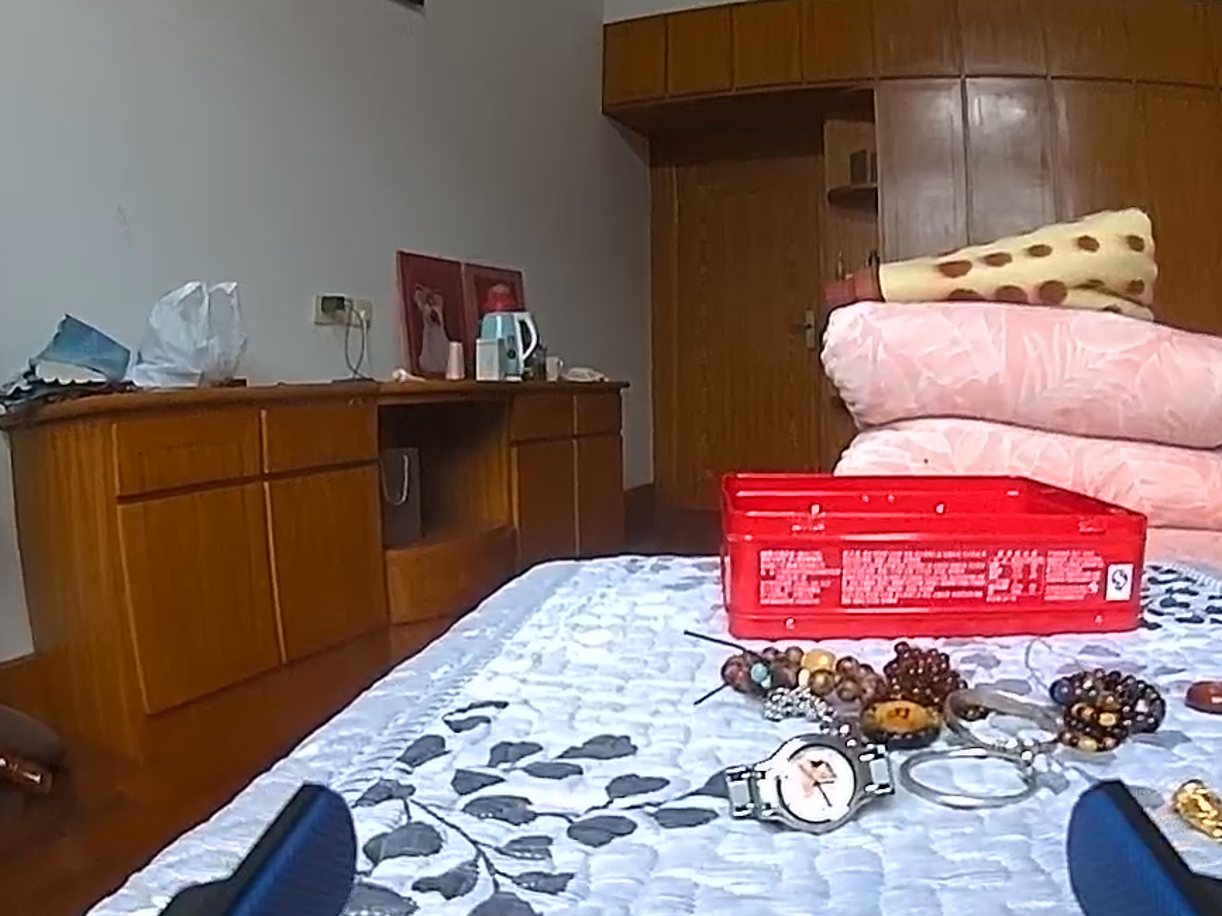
To move the wooden sideboard at (203,550) away from the middle of the image, do I slide it left or right? Left
To centre the wristwatch in the next shot, should the wrist yaw right or left? Right
Does hugging the right side of the frame give less or more clearance from the wristwatch than hugging the left side? Less
